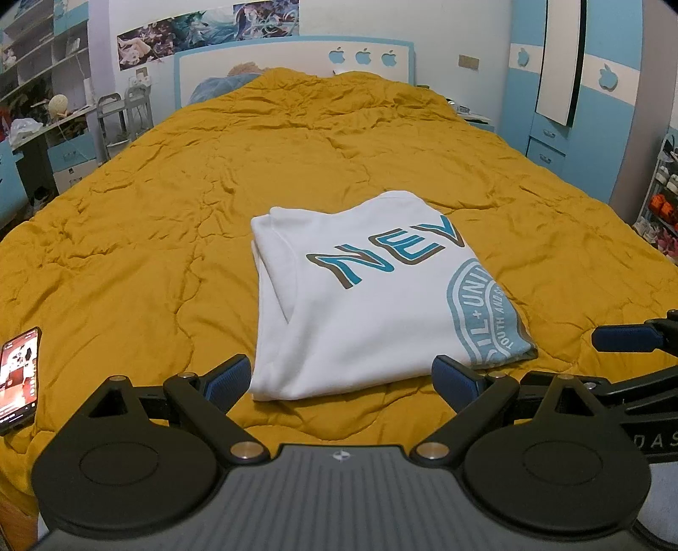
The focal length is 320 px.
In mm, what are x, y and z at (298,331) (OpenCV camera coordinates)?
(-33, 38, 251)

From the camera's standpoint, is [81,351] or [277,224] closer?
[81,351]

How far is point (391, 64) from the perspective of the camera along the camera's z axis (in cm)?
172.0

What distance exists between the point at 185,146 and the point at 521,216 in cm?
103.7

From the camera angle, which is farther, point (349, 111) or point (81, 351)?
point (349, 111)

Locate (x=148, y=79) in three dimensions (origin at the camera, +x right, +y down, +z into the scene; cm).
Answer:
(-132.0, -140.7, 153.4)

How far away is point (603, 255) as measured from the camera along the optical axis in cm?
39.7

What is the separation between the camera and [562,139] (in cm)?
149.1

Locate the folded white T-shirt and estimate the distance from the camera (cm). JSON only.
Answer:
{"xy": [373, 306], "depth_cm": 27.4}

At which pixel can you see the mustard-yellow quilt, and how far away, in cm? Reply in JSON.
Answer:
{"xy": [168, 220], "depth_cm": 48.9}

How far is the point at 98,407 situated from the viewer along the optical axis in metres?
0.070

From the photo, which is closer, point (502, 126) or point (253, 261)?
point (253, 261)

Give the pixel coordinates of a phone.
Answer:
(19, 376)

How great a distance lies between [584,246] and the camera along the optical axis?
0.419 metres

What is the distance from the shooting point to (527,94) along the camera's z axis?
5.481 ft

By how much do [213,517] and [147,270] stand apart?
400 mm

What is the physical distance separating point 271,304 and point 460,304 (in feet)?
0.582

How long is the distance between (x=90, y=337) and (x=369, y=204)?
0.414 metres

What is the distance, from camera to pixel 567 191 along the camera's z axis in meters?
0.659

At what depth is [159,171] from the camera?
723mm
